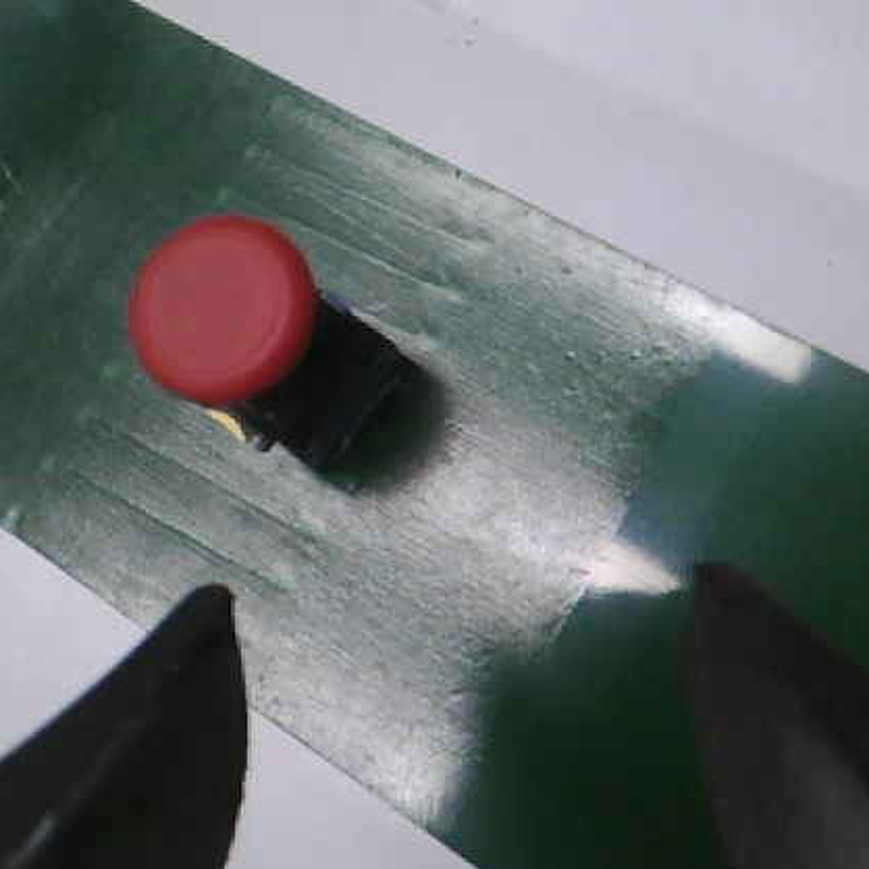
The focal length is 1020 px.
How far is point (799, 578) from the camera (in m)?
0.238
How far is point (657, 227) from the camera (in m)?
0.337
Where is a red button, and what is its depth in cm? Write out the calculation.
Pixel: (223, 304)
Opposite edges: (193, 400), (253, 221)
Span in the image = √((253 - 193)² + (400 - 221)²) = 189 px
True span ≈ 3.7 cm
Depth = focal length · true span / span in the image = 1020 · 3.7 / 189 = 20.0 cm
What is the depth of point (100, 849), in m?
0.072
